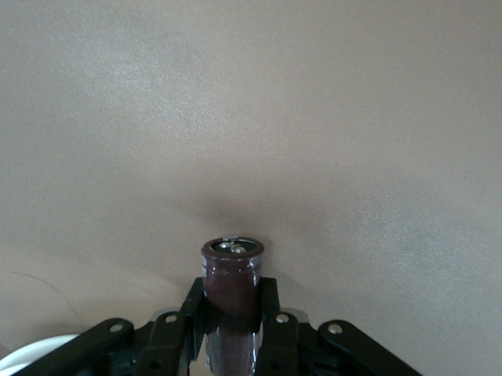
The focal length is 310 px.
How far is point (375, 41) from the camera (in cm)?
15.7
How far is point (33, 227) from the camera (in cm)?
17.2
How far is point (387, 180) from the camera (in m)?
0.17
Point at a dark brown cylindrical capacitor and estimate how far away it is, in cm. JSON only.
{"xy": [230, 258], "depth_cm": 12.6}
